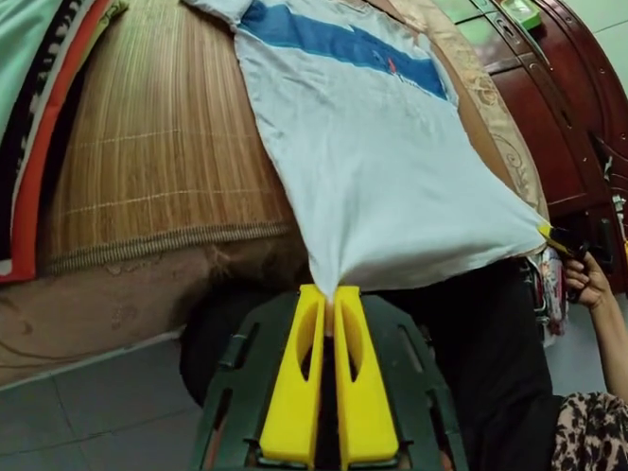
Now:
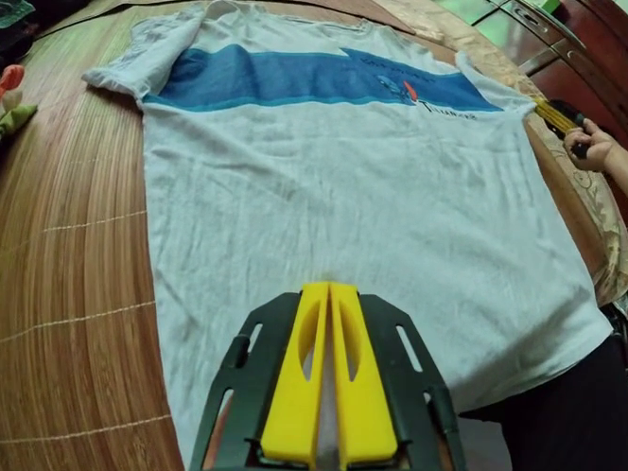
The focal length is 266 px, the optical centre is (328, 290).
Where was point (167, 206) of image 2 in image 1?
[258, 89]
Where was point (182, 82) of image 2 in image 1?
[251, 21]
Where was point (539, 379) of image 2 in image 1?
[457, 267]
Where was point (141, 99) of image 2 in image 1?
[236, 25]
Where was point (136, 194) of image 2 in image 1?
[235, 77]
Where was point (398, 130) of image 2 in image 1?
[380, 87]
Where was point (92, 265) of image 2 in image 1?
[211, 104]
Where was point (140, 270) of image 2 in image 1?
[243, 115]
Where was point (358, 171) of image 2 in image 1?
[357, 103]
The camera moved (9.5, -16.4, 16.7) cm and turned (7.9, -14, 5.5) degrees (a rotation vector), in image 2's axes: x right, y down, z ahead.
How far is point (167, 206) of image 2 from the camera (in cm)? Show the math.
In image 1: (258, 89)
Lens distortion: too large to triangulate
Depth ≈ 19.1 cm
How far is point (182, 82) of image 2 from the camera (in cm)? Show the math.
In image 1: (251, 21)
Lens distortion: too large to triangulate
Depth ≈ 25.4 cm
